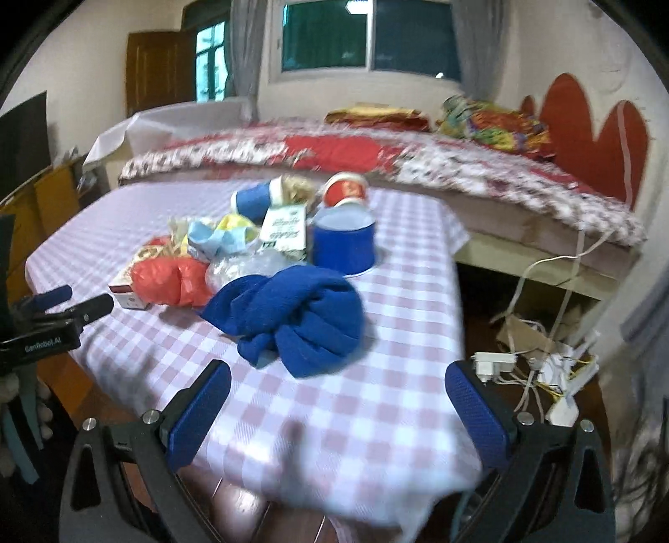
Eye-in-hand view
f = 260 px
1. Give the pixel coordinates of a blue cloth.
(x=293, y=316)
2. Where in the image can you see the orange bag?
(x=169, y=282)
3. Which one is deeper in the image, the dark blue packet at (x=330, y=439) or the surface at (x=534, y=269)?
Not found
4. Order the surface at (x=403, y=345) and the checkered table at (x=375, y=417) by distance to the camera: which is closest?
The checkered table at (x=375, y=417)
